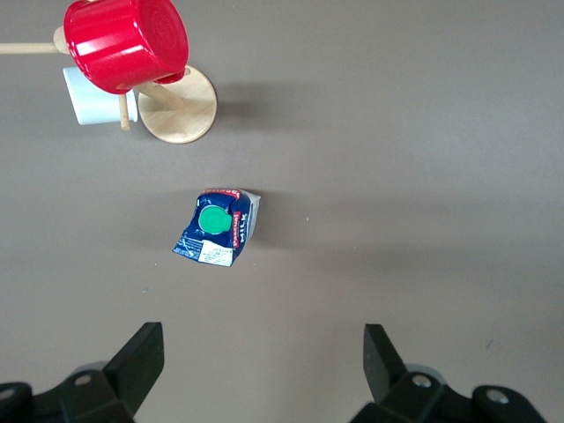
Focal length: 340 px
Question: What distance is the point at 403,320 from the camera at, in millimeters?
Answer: approx. 608 millimeters

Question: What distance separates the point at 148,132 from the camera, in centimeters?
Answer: approx. 56.3 centimeters

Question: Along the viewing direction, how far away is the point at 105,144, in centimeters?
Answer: approx. 56.5 centimeters

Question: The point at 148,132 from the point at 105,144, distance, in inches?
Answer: approx. 3.0 inches

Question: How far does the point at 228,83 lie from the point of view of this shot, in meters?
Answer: approx. 0.552 meters

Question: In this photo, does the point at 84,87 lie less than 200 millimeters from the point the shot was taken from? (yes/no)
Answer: no

